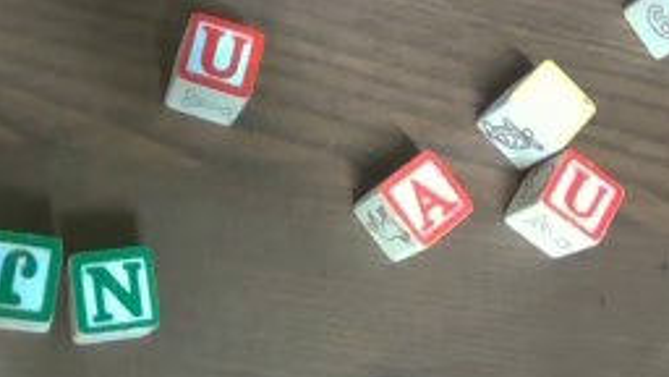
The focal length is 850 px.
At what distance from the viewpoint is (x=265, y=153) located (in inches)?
14.05

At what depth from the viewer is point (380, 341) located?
13.83 inches

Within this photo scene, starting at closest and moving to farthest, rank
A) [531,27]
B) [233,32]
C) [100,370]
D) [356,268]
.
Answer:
1. [100,370]
2. [233,32]
3. [356,268]
4. [531,27]

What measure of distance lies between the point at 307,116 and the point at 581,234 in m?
0.122

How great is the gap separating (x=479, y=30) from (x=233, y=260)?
0.539 feet

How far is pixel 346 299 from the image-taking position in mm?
351

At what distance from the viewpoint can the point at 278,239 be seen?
349 millimetres

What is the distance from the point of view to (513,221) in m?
0.381

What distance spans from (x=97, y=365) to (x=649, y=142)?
0.276 metres

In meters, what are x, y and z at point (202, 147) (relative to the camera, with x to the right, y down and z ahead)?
(-0.055, -0.017, 0.348)

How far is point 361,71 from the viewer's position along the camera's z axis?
38.3 cm

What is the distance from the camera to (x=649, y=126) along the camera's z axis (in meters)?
0.428

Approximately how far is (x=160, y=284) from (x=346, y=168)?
0.095 meters

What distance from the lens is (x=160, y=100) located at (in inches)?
13.67

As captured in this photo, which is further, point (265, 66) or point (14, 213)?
point (265, 66)

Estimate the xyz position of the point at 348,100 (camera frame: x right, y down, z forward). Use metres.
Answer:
(0.005, -0.038, 0.377)

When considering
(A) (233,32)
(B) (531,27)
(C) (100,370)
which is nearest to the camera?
(C) (100,370)

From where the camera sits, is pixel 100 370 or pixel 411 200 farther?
pixel 411 200

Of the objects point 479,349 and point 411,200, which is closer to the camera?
point 411,200

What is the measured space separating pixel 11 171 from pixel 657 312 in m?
0.286

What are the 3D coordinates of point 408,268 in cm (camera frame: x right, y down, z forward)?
(3.0, 3.4, 36.5)

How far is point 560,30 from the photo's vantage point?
427mm

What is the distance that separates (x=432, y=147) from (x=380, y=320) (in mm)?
82
